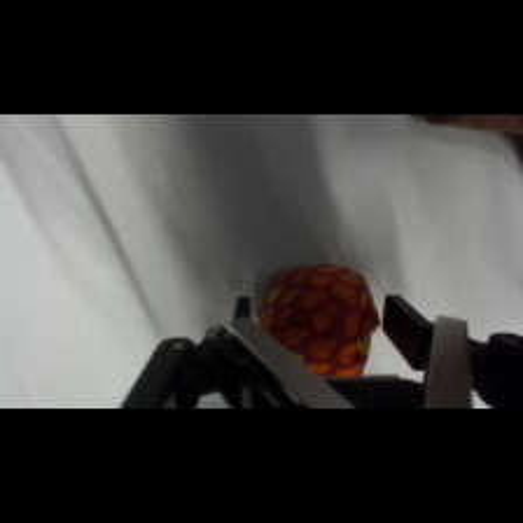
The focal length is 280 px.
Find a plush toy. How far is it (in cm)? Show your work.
Position in the image: (325, 316)
Opposite edges: (265, 299), (369, 334)
Apparent size = √((369 − 265)² + (334 − 299)²) = 110 px
Real size ≈ 5.9 cm
Depth = focal length × real size ÷ apparent size = 280 × 5.9 ÷ 110 = 15.0 cm
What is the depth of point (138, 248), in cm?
17.9
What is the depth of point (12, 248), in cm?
17.5
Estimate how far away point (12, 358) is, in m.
0.189
